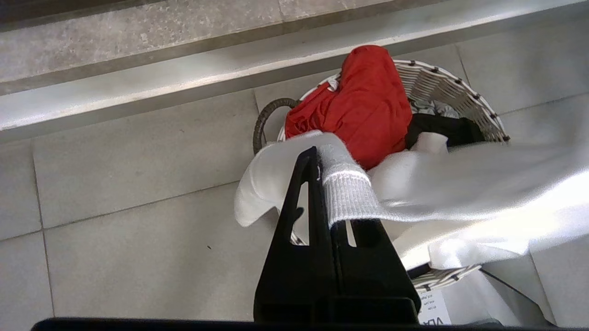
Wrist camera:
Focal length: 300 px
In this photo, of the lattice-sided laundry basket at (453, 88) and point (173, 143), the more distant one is point (173, 143).
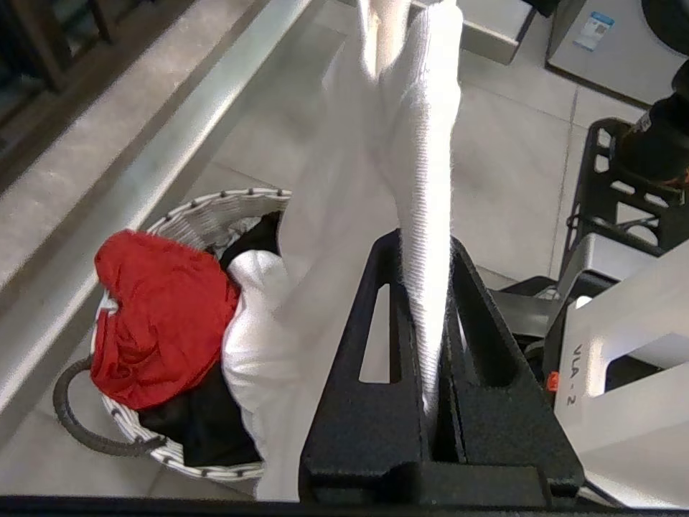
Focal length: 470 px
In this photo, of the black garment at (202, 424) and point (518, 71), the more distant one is point (518, 71).
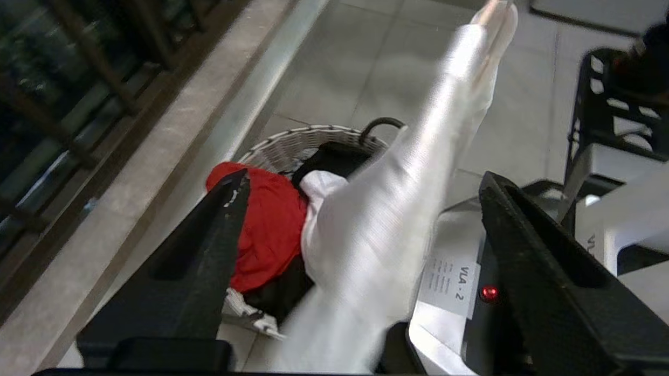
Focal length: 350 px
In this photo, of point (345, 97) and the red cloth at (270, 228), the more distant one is point (345, 97).
